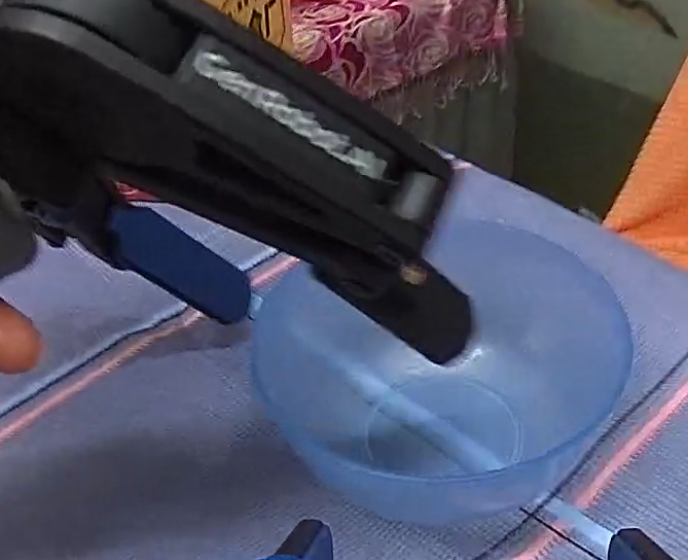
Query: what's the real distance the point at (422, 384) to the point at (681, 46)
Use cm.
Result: 119.6 cm
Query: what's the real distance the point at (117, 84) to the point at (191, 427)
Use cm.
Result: 14.8 cm
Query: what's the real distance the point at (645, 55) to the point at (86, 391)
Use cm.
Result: 126.2 cm
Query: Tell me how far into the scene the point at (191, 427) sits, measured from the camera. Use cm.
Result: 23.5 cm
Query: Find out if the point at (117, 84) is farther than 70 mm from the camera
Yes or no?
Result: yes
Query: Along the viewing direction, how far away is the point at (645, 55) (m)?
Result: 1.261 m
